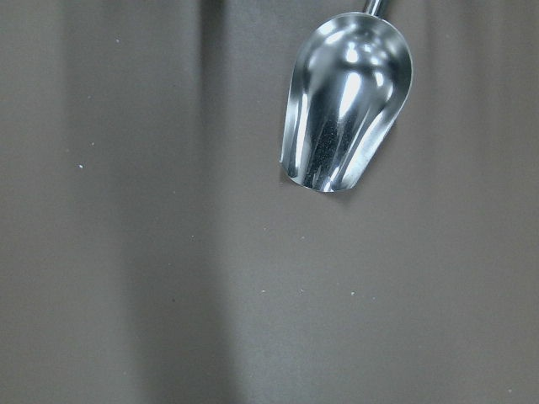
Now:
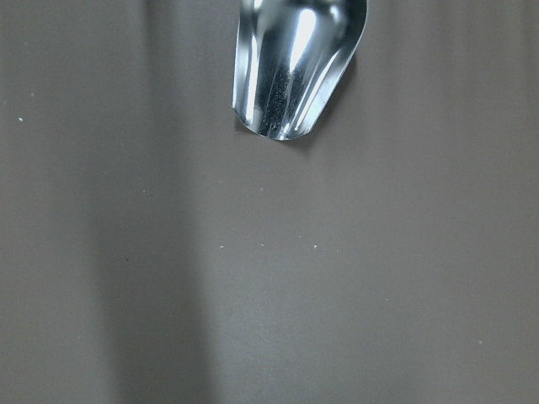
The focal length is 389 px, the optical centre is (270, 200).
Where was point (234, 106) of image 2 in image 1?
[282, 158]
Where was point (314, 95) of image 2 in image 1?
[359, 151]
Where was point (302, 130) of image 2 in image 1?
[346, 183]
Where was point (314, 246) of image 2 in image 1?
[352, 293]
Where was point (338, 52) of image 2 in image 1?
[382, 112]
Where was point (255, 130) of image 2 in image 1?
[300, 182]
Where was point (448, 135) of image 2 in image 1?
[483, 190]
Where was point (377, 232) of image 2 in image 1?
[413, 281]
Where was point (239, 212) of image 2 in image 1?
[281, 258]
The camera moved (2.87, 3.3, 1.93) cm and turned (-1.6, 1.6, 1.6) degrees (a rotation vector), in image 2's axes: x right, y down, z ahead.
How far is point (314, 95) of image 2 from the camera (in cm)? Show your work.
Match in image 1: (359, 151)
Lens distortion: small
With the camera's turn undone = (359, 151) rotated by (1.6, -1.6, -1.6) degrees = (346, 138)
Shift in y = 138 − 95 = 43 px
Pixels from centre = 138 − 200 = -62 px
Depth = (focal length × move down − pixels from centre × move ahead) / shift = (389 × 3.3 − (-62) × 1.93) / 43 = (1283.7 − (-119.66)) / 43 = 1403.36 / 43 = 32.6 cm
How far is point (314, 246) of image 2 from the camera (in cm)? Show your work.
Match in image 1: (352, 293)
Lens distortion: small
With the camera's turn undone = (352, 293) rotated by (1.6, -1.6, -1.6) degrees = (343, 279)
Shift in y = 279 − 246 = 33 px
Pixels from centre = 279 − 200 = 79 px
Depth = (focal length × move down − pixels from centre × move ahead) / shift = (389 × 3.3 − 79 × 1.93) / 33 = (1283.7 − 152.47) / 33 = 1131.23 / 33 = 34.3 cm
